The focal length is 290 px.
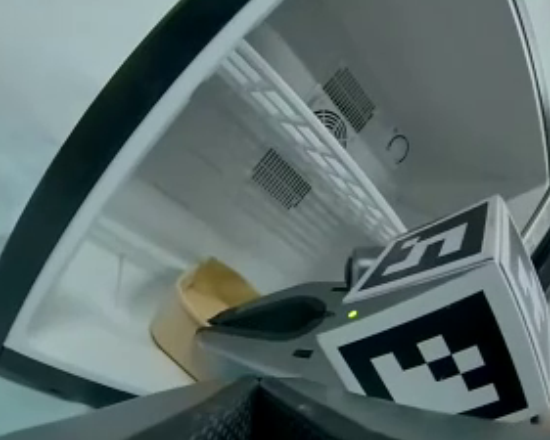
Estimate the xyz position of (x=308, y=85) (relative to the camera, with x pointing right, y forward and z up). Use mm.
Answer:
(42, 352, 170)

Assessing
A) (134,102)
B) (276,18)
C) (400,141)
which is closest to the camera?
(134,102)

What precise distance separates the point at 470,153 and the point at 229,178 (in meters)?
0.34

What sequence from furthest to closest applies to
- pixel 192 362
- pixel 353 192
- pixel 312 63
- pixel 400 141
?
pixel 400 141
pixel 312 63
pixel 353 192
pixel 192 362

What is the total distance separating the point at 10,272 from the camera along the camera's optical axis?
0.12 meters

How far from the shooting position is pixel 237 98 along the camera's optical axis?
326 mm

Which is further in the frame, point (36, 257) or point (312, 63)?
point (312, 63)

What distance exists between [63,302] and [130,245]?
0.15m

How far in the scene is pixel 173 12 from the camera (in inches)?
4.18

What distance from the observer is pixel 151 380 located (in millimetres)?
188

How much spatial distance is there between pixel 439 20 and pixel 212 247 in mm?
370

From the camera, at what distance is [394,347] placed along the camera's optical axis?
0.306 ft

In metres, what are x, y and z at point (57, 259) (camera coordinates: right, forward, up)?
(-0.107, 0.125, -0.019)

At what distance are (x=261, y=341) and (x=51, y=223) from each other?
129mm

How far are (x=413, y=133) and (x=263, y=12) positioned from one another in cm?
38.8

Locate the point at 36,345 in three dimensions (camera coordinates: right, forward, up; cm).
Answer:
(-14.0, 13.6, -7.4)

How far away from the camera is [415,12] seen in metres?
0.25

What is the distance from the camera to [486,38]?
217mm

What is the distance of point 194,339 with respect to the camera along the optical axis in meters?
0.20

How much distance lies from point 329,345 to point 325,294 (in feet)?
0.30

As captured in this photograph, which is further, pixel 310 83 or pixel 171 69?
pixel 310 83

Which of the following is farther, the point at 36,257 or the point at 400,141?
the point at 400,141

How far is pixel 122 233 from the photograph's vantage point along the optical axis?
12.63 inches
